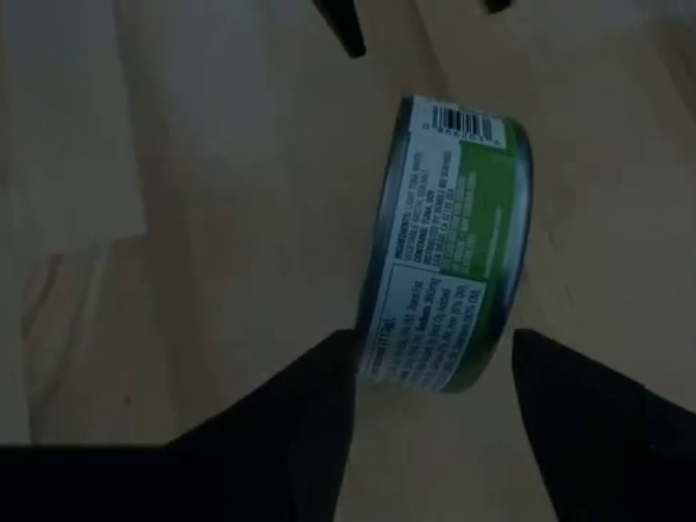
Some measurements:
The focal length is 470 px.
In this image, the depth of the surface at (x=425, y=57) is roughly 21.9 centimeters.
The distance of the surface at (x=160, y=222) from the surface at (x=364, y=450) is about 11.5 centimeters.
The distance from the camera to the surface at (x=363, y=453) comes out to 16.2 centimeters.
In this image, the depth of the surface at (x=569, y=377) is roughly 7.5 centimeters.
The photo places the surface at (x=160, y=222) at a depth of 19.0 centimeters.
In this image, the depth of the surface at (x=490, y=184) is roughly 10.4 centimeters.
The distance between the lens and the surface at (x=100, y=424) is 16.6 centimeters.
Relative to the camera, the surface at (x=364, y=450) sits at a depth of 16.2 centimeters.
